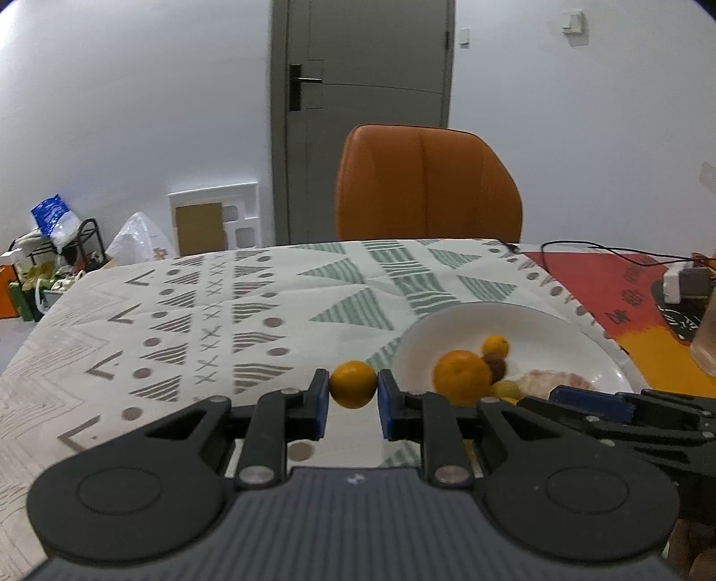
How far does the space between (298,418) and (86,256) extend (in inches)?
74.81

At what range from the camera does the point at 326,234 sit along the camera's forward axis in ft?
5.662

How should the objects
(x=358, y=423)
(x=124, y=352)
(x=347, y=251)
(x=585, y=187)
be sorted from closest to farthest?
(x=358, y=423), (x=124, y=352), (x=347, y=251), (x=585, y=187)

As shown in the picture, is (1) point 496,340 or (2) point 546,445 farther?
(1) point 496,340

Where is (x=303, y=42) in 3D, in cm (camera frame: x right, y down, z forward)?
(-23.6, -117.4, 117.6)

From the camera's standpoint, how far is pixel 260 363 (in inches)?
10.36

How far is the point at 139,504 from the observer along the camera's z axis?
4.3cm

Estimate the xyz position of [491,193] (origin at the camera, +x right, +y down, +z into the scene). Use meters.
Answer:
(0.329, -0.254, 0.729)

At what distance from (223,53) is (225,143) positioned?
1.486ft

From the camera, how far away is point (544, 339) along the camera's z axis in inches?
10.59

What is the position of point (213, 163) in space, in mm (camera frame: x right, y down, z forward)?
(-680, -650, 1403)

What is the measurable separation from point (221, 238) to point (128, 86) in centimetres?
96.2

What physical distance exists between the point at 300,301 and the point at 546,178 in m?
1.042

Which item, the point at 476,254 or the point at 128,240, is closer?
the point at 476,254

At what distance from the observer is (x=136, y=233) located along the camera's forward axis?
128.1 cm

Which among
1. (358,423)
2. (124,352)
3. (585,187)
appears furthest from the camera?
(585,187)

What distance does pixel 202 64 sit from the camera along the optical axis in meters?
1.125

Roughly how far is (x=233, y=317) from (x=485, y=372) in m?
0.237

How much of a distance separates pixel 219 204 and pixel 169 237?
339 millimetres

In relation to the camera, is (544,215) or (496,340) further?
(544,215)

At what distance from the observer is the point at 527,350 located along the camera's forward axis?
271 mm

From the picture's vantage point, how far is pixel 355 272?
1.288 ft

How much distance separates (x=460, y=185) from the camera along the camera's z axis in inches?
29.00
